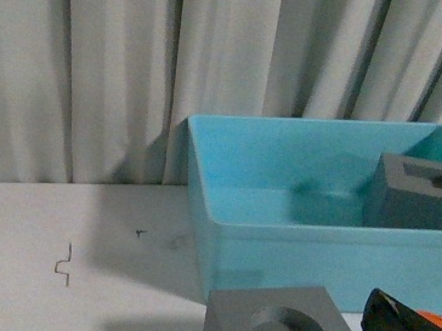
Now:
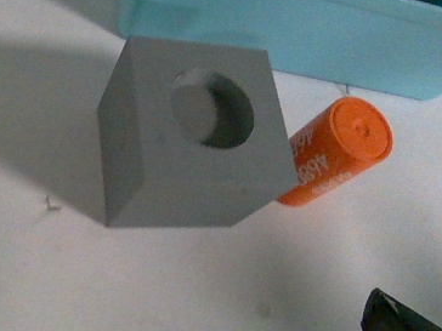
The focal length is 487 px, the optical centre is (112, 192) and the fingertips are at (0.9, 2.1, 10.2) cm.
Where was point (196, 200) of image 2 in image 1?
out of view
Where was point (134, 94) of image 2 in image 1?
[221, 330]
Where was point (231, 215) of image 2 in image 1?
out of view
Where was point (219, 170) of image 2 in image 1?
out of view
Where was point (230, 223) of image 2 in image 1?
out of view
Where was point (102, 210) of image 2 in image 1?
out of view
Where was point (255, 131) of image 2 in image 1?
out of view
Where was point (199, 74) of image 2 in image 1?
[271, 310]
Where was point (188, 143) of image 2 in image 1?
out of view
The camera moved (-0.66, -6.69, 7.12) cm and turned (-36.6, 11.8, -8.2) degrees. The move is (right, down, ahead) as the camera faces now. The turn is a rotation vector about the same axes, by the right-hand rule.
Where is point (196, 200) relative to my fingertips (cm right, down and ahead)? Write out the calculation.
Match in image 1: out of view, so can't triangulate
Depth by eye ≈ 27.3 cm
Right of the camera = (x - centre x) × depth / focal length = (196 - 112) × 27.3 / 487 = 4.7 cm
Down from the camera = (y - centre y) × depth / focal length = (200 - 192) × 27.3 / 487 = 0.4 cm
From the fingertips = (right, down, depth) - fingertips = (4.7, 0.4, 27.3) - (0.9, 2.1, 10.2) = (3.8, -1.7, 17.1) cm
If I closed now, would that point be between the fingertips? no
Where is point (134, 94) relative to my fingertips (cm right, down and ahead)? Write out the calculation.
Match in image 1: (221, 330)
Lens distortion: small
With the camera's turn undone = (221, 330) rotated by (36.6, -11.8, 8.2) degrees = (120, 15)
Disparity in y = 15 - 94 = -79 px
Pixels from centre = 15 - 192 = -177 px
Depth = (focal length × move down - pixels from centre × move ahead) / disparity = (487 × (-6.69) - (-177) × 7.12) / (-79) = (-3258.03 - (-1260.24)) / (-79) = -1997.79 / (-79) = 25.3 cm
Right of the camera = (x - centre x) × depth / focal length = (134 - 112) × 25.3 / 487 = 1.1 cm
Down from the camera = (y - centre y) × depth / focal length = (94 - 192) × 25.3 / 487 = -5.1 cm
From the fingertips = (right, down, depth) - fingertips = (1.1, -5.1, 25.3) - (0.9, 2.1, 10.2) = (0.2, -7.2, 15.1) cm
If I closed now, would that point be between the fingertips? no
